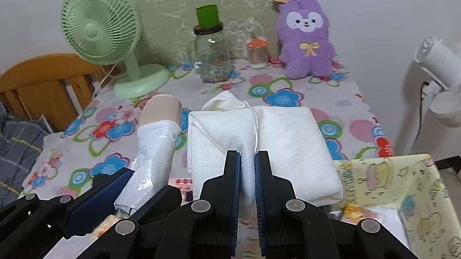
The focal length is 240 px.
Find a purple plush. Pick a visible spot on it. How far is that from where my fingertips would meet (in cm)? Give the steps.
Where the fingertips would meet: pixel (247, 164), depth ≈ 12.9 cm
Purple plush: pixel (307, 53), depth ≈ 54.3 cm
Ahead = object depth − fingertip depth = 54.3 − 12.9 = 41.4 cm
Right of the fingertips ≈ 14.2 cm
Down from the fingertips ≈ -14.0 cm
Total distance = √(ahead² + right² + down²) = √(41.4² + 14.2² + (-14.0)²) = 46.0 cm
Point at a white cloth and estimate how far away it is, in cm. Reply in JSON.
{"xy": [226, 123], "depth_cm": 13.5}
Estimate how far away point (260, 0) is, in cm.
62.1
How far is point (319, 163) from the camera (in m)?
0.135
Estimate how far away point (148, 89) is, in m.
0.598
